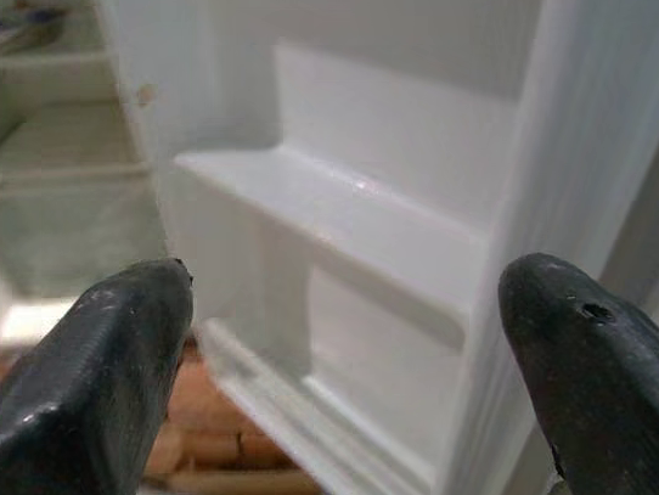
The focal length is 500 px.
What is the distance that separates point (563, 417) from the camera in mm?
81

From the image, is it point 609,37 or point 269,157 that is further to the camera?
point 269,157

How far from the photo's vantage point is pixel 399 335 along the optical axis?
43.3 centimetres

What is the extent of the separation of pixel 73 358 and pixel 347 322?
1.402 ft

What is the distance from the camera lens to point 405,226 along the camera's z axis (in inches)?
13.60

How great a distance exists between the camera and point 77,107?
86.4cm

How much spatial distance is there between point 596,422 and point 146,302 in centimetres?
7.0

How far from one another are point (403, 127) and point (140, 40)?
0.723 ft

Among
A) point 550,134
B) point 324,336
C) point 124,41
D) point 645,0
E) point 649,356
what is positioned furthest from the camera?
point 324,336

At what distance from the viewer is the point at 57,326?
69 mm

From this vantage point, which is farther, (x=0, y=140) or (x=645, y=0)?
(x=0, y=140)

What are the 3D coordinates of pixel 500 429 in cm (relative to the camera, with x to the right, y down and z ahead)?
(11.4, 12.2, 33.1)

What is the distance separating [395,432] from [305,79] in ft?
1.186

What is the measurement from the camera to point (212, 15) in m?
0.391

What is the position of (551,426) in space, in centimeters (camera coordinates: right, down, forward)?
(3.8, 3.1, 8.5)

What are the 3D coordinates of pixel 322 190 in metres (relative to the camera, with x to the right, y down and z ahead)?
(-0.006, -0.044, 0.384)

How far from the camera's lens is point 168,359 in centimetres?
9.1

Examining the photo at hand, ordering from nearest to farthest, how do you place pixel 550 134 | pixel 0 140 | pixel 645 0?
pixel 645 0 → pixel 550 134 → pixel 0 140

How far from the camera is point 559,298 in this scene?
0.082 m

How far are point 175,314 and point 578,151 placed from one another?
188mm

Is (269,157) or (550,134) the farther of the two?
(269,157)

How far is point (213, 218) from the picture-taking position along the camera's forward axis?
48.0 centimetres

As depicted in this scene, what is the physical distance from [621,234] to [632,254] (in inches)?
0.70
